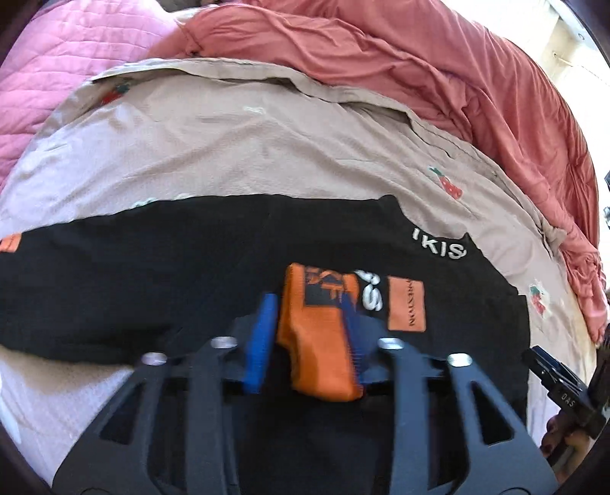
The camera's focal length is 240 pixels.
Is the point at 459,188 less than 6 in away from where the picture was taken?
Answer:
No
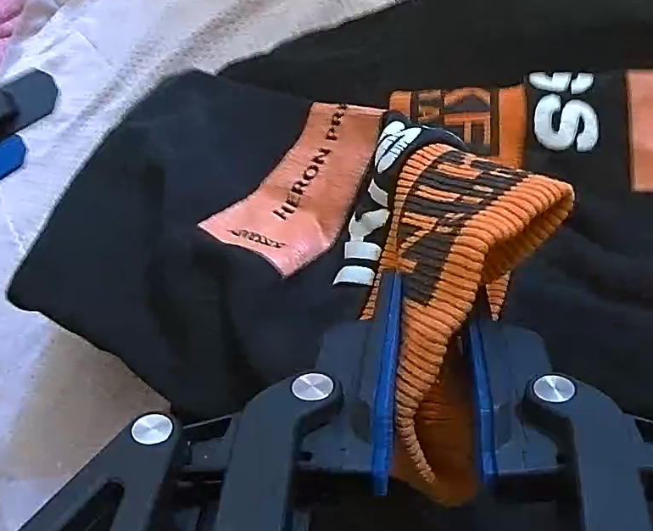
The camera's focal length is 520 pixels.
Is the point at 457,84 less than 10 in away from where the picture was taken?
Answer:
Yes
